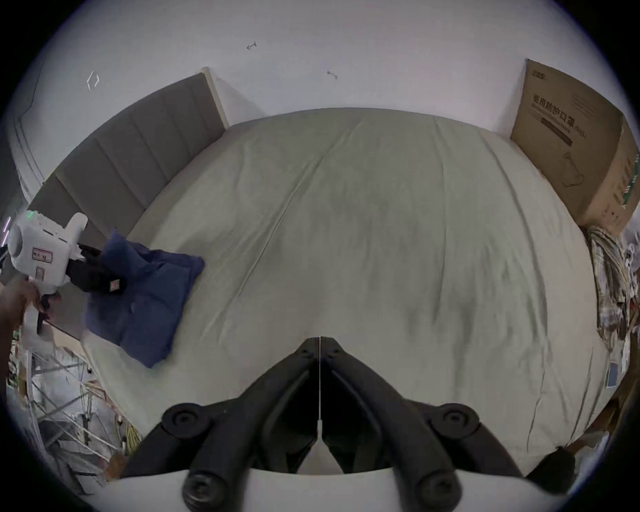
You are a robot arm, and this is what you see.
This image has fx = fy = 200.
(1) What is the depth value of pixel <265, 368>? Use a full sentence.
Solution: Pixel <265, 368> is at a depth of 19.8 centimeters.
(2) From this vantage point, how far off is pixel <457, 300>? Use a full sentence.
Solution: Pixel <457, 300> appears at a camera distance of 21.1 centimeters.
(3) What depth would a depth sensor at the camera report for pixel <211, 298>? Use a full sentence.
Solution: The z-distance from the camera to pixel <211, 298> is 26.1 centimeters.
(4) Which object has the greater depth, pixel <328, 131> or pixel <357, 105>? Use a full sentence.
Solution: From the camera's viewpoint, the farther of pixel <328, 131> and pixel <357, 105> is pixel <357, 105>.
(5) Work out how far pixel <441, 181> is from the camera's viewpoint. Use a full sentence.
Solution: In camera coordinates, pixel <441, 181> has a depth of 34.5 centimeters.
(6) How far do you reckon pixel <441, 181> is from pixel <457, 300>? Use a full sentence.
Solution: In the real scene, pixel <441, 181> and pixel <457, 300> are separated by 26.8 centimeters, point to point.
